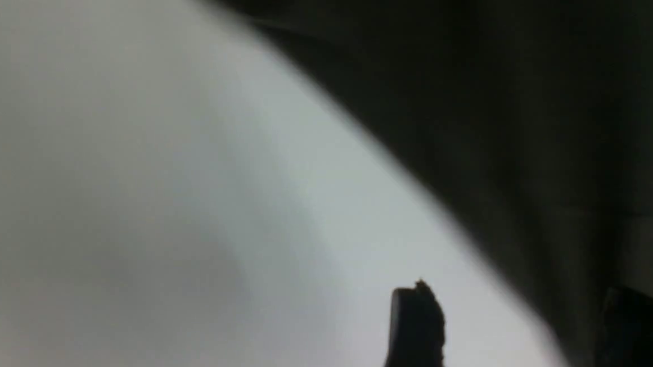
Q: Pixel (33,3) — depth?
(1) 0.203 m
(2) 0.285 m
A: (1)
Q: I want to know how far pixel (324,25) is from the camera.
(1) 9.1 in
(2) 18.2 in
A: (1)
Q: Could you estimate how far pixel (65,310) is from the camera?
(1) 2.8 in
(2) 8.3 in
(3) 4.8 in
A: (2)
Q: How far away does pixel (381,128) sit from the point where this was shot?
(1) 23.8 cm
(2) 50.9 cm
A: (1)
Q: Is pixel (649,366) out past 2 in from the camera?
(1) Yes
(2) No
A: (1)
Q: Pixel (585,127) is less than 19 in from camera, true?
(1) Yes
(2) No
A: (1)
